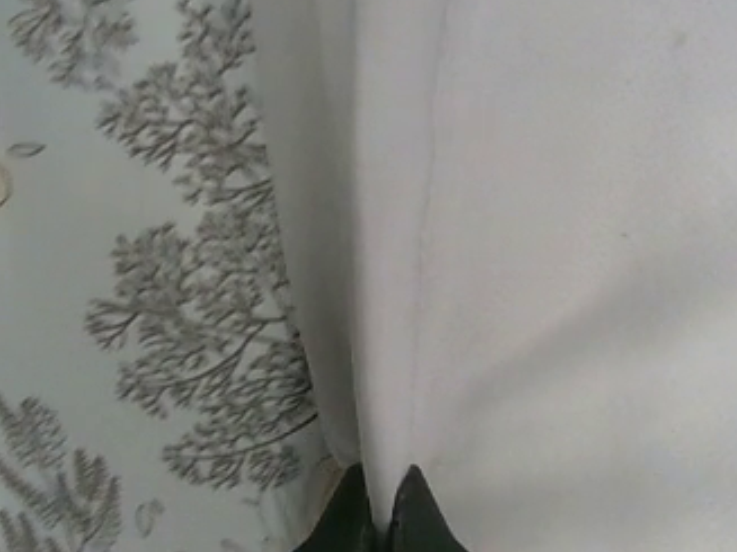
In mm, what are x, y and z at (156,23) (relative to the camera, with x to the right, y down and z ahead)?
(-30, -36, 133)

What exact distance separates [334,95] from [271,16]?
14 mm

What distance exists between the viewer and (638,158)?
0.136m

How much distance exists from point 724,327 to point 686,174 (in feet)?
0.085

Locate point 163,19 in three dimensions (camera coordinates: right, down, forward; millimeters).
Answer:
(-29, -37, 133)

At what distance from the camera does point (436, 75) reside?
0.438 ft

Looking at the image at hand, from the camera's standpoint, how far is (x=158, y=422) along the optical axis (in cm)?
14.8

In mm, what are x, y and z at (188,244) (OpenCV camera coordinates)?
(-28, -5, 141)

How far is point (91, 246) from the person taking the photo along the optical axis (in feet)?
0.463

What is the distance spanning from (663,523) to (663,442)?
0.054ft

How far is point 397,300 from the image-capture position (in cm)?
13.9

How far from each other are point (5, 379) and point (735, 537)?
13.0 cm

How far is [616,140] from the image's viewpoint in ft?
0.445

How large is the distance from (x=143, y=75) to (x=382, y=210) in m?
0.040

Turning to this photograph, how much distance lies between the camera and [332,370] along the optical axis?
146 mm

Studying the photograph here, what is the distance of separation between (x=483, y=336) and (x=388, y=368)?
1.6 cm

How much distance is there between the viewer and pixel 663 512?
0.493 feet

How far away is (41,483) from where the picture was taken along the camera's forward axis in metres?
0.152
